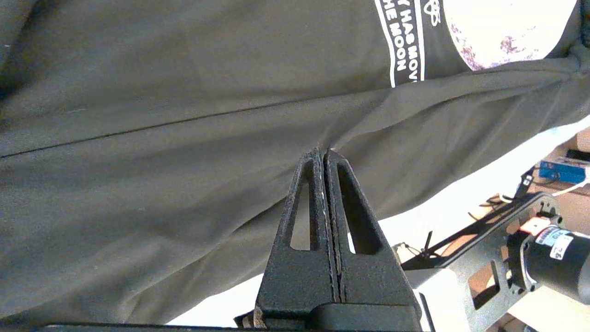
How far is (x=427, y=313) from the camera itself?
38.2 centimetres

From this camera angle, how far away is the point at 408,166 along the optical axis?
23.1 cm

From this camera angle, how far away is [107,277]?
0.485 feet

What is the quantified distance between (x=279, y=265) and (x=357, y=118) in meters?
0.139

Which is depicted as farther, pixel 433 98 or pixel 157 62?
pixel 433 98

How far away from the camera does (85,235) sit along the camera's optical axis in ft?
0.458

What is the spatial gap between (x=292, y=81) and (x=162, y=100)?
0.072m

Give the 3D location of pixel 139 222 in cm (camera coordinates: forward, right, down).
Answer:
(15.0, -7.8, 2.6)

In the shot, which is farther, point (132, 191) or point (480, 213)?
point (480, 213)

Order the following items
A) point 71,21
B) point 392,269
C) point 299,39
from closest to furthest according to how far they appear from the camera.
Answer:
point 392,269 < point 71,21 < point 299,39

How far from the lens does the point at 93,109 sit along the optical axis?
134mm

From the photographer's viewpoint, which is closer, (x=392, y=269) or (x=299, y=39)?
(x=392, y=269)

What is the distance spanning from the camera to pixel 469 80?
229 mm

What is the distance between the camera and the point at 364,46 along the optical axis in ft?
0.634

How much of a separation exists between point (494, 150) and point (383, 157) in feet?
0.423

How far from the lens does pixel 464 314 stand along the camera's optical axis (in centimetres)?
40.8

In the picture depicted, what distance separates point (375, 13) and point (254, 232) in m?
0.158

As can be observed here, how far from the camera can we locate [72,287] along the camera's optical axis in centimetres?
14.1

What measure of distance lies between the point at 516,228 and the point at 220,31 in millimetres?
471

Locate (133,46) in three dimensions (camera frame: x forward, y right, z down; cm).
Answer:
(13.6, -7.4, -5.7)

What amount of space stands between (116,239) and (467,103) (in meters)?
0.260

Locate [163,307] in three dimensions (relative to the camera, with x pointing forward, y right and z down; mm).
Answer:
(176, -78, 81)

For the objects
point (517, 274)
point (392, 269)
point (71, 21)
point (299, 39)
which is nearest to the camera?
point (392, 269)
